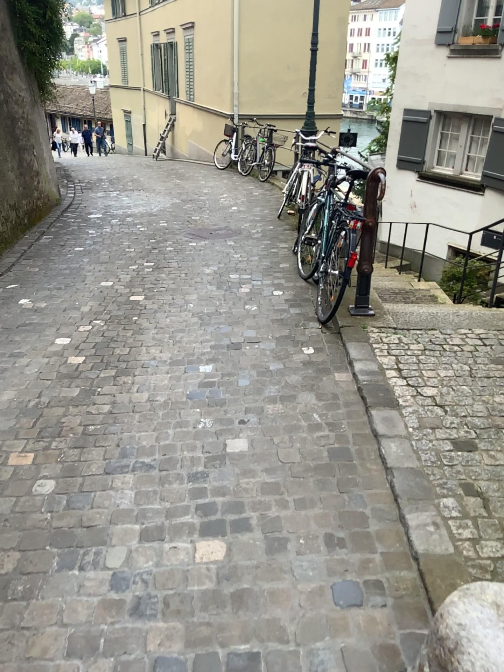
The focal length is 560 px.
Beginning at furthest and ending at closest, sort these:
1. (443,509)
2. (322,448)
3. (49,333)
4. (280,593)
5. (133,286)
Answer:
(133,286)
(49,333)
(322,448)
(443,509)
(280,593)

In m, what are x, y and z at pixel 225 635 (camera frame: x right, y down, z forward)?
(-0.07, 0.88, 1.59)

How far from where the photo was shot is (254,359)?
3.28 m

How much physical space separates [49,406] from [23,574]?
3.67 feet

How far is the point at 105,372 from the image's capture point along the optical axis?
3.16m

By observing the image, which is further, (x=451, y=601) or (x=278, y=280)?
(x=278, y=280)

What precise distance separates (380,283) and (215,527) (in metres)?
3.18

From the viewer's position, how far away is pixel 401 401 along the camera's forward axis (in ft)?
8.86

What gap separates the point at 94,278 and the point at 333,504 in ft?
11.3

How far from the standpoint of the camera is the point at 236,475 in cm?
227

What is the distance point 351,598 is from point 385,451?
77cm

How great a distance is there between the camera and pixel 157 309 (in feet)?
13.4

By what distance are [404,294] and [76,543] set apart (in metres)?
3.22

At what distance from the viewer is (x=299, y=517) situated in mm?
2020

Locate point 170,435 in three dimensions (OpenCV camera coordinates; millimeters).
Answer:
(-368, 491, 2551)

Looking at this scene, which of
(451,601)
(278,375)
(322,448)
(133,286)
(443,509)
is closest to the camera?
(451,601)

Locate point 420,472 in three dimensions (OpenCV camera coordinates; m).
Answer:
(0.67, 0.57, 2.20)

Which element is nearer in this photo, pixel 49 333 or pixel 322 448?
pixel 322 448

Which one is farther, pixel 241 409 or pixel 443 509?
pixel 241 409

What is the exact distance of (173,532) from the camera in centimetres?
196

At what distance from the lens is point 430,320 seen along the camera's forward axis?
3713mm

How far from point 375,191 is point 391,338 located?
3.01 feet

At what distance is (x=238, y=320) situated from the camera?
3.87 m
